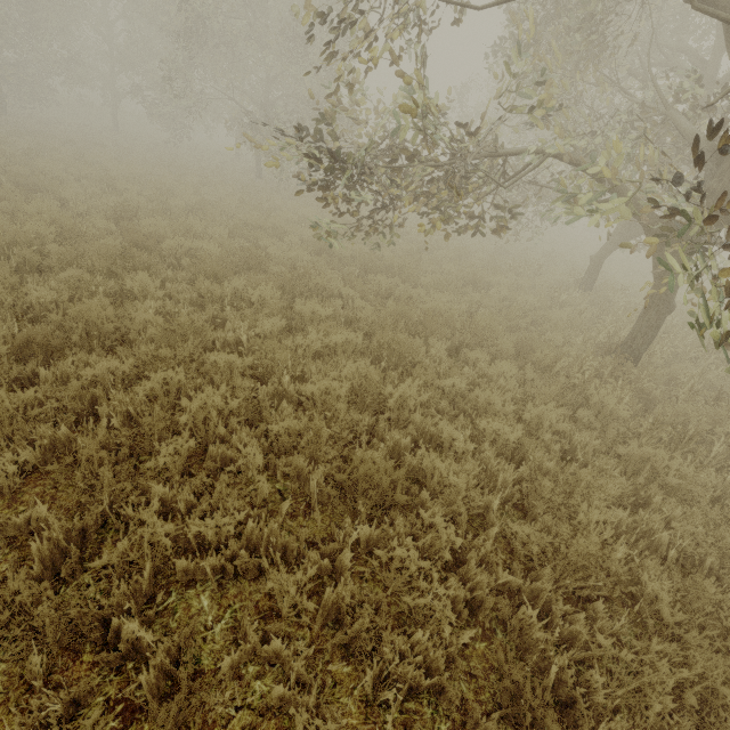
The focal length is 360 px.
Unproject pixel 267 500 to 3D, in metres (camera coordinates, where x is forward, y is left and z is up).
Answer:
(3.50, 0.93, -1.30)

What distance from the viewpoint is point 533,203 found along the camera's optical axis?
14180 mm

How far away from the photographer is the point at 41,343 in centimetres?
423

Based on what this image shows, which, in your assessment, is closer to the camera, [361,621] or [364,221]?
[361,621]

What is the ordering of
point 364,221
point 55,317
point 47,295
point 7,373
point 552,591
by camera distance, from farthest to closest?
point 364,221
point 47,295
point 55,317
point 7,373
point 552,591

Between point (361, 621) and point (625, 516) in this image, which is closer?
point (361, 621)

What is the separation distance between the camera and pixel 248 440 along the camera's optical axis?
12.4 feet

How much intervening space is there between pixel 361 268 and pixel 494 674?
8417mm

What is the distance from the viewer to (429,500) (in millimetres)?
3600

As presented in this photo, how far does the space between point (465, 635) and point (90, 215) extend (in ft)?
36.6

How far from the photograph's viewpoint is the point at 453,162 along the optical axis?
5926mm

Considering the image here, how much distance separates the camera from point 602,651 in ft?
9.05

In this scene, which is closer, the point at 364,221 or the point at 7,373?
the point at 7,373

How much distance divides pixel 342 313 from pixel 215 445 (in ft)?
12.4

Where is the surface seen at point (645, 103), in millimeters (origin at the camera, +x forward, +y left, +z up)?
(7055, -5412, 5060)

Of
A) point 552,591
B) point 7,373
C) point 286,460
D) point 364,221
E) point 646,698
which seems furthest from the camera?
point 364,221

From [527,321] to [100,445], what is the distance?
782 centimetres

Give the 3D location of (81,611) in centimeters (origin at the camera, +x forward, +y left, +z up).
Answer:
(219, 170, -148)

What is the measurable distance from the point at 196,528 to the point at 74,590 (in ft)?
2.95

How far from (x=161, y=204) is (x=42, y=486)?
10.1m

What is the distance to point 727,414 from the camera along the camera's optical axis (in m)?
5.55

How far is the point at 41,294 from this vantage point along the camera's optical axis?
5.08 m

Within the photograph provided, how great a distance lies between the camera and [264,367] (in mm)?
5008
